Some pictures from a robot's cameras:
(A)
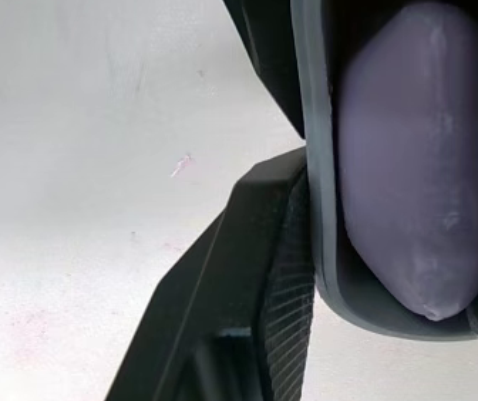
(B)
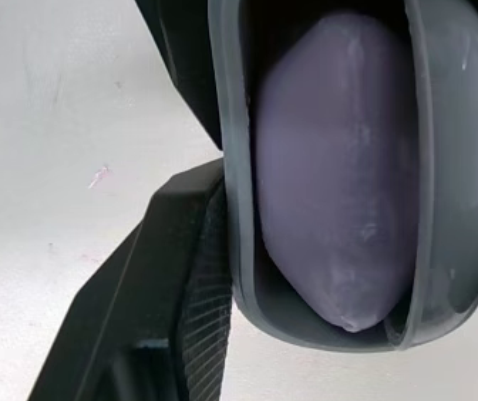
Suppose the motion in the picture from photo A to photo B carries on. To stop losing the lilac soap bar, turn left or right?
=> left
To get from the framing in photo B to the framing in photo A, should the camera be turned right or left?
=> left
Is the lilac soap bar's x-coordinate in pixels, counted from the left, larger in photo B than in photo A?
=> no
